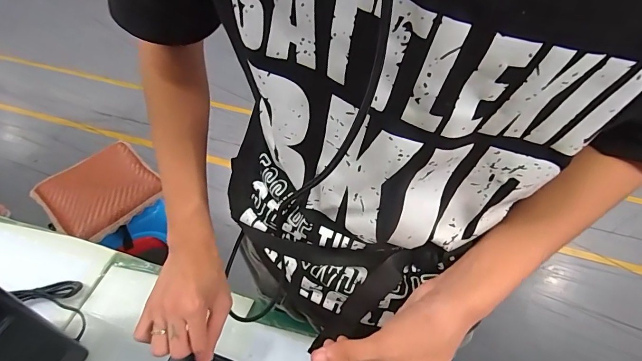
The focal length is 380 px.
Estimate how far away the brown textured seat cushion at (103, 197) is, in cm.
110.1
